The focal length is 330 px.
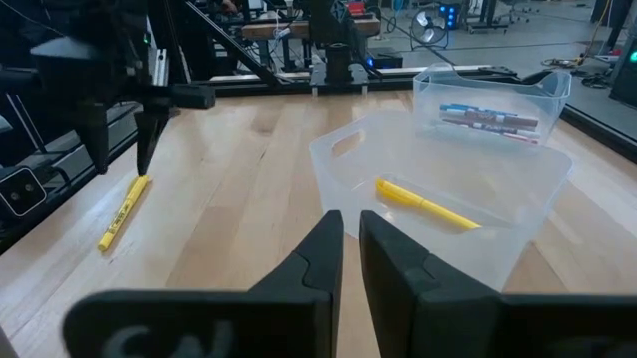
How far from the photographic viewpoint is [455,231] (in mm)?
319

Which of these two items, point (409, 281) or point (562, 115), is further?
point (562, 115)

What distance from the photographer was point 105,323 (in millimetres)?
35

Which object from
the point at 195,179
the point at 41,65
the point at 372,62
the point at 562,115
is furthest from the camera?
the point at 372,62

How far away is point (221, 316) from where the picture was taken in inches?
1.36

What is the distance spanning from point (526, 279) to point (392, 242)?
0.256m

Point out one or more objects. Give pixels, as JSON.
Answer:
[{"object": "clear plastic tub", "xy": [450, 203]}]

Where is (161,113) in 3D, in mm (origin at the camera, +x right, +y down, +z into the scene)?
(-153, -64, 314)

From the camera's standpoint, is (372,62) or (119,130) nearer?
(119,130)

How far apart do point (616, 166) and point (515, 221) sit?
0.227 m

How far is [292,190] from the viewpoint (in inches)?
15.74

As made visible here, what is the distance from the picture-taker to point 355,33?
64.6 centimetres

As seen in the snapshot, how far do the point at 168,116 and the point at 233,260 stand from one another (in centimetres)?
15.6

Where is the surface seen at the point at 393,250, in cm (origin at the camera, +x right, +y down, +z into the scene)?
(1.8, 1.7, 7.6)

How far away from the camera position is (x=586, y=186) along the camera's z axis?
1.259ft

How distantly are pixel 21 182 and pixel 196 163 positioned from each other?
19.3 centimetres

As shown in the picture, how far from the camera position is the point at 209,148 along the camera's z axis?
1.705 ft

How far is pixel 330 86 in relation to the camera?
718 mm
